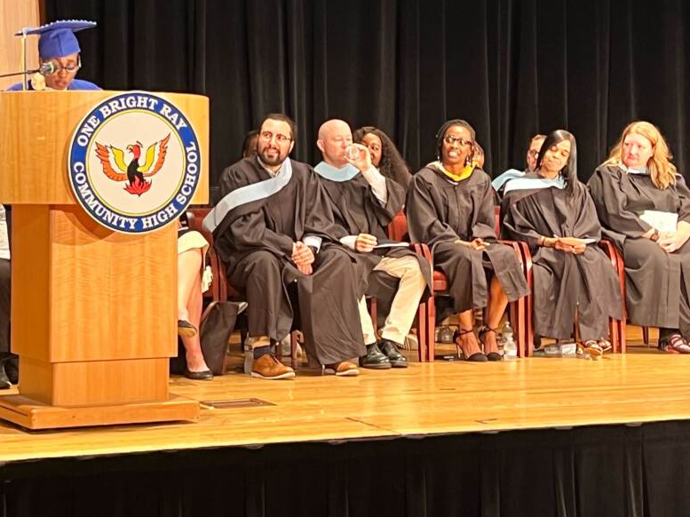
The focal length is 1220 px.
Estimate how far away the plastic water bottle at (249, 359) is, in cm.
555.1
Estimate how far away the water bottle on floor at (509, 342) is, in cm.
620.7
